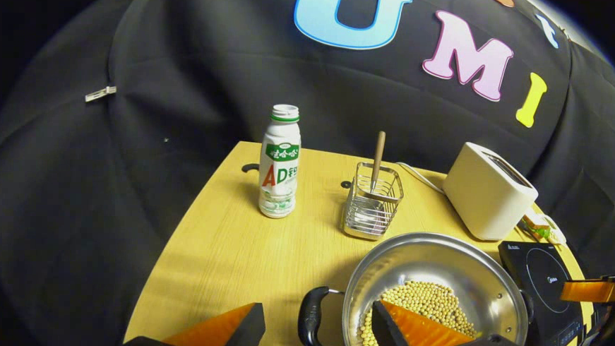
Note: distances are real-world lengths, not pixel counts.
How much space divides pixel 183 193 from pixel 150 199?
12.3 centimetres

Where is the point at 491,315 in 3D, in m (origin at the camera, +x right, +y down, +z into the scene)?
(0.265, 0.218, 0.174)

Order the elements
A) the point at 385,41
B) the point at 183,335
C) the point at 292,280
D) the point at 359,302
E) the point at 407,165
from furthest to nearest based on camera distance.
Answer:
1. the point at 407,165
2. the point at 385,41
3. the point at 292,280
4. the point at 359,302
5. the point at 183,335

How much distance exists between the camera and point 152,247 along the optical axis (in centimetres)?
57.3

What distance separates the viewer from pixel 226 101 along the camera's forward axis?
1.853 feet

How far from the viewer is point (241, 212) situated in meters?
0.363

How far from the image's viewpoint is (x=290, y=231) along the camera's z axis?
339 millimetres

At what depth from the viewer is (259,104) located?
1.902ft

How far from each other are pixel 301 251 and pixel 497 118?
832 millimetres

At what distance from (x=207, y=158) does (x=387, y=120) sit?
0.542 m

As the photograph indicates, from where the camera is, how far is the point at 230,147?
63.0 centimetres

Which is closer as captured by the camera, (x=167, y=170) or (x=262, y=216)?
(x=262, y=216)

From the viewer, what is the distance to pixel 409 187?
20.96 inches

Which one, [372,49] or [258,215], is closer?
[258,215]

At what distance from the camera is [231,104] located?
571 millimetres

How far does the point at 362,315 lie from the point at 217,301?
0.566 ft

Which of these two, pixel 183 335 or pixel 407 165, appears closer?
pixel 183 335

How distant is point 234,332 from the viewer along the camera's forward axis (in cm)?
8.6

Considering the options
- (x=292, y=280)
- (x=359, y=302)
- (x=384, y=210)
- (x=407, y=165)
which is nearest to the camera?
(x=359, y=302)

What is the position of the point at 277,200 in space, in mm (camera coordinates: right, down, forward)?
(-47, 47, 343)

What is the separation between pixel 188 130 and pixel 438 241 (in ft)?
2.196

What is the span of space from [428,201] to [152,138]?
0.801 metres

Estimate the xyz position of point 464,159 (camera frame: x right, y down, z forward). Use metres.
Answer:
(0.388, -0.054, 0.467)
